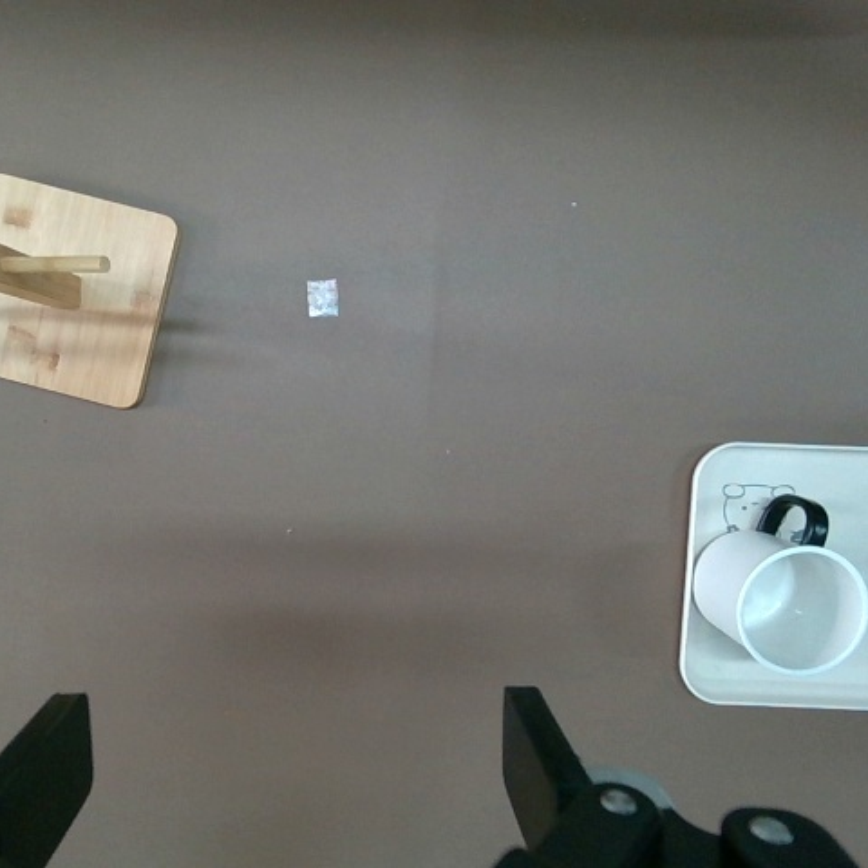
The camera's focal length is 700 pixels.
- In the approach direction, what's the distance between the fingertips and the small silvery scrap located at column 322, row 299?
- 42.0 centimetres
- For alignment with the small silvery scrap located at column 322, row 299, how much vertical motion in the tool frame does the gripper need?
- Up: 14.2 centimetres
